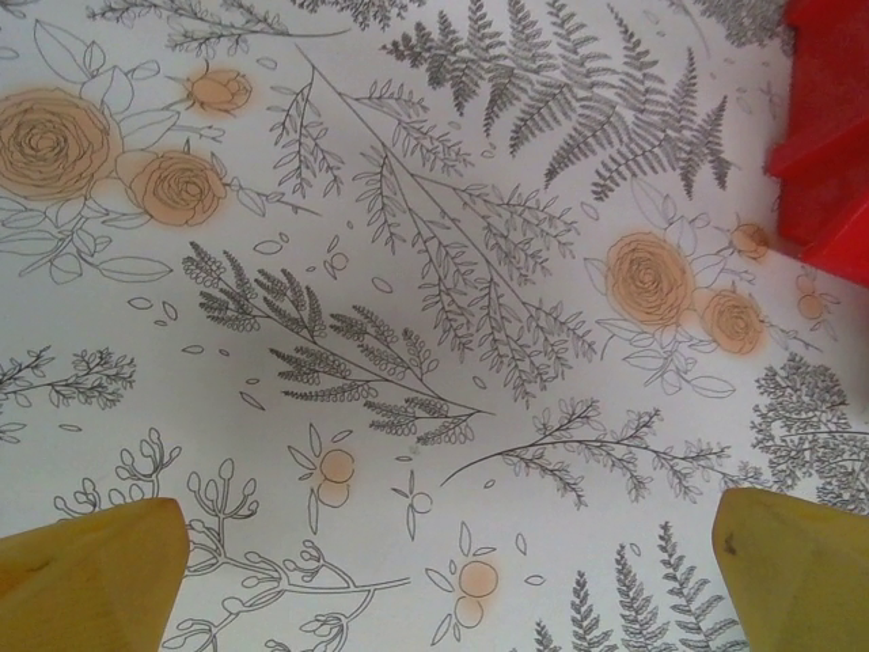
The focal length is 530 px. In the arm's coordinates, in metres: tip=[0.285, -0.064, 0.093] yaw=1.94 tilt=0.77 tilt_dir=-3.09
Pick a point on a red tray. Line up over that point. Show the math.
Red tray: at (827, 136)
Spot straight below the gripper: (377, 500)
Offset right in the image ≈ 0.171 m
Offset up in the image ≈ 0.133 m
Image right, in the arm's axes = (cos(yaw), sin(yaw)) = (cos(1.94), sin(1.94)) = (-0.361, 0.933)
Image up, in the arm's axes = (-sin(yaw), cos(yaw)) = (-0.933, -0.361)
Move = offset right · image right + offset up · image up = 0.171 · (-0.361, 0.933) + 0.133 · (-0.933, -0.361) = (-0.186, 0.112) m
Goal = tip + move = (0.285, -0.064) + (-0.186, 0.112) = (0.099, 0.048) m
Distance to move = √((-0.186)² + 0.112²) = 0.217 m
Lined up before moving (within 0.02 m)? 0.217 ≥ 0.02, so no
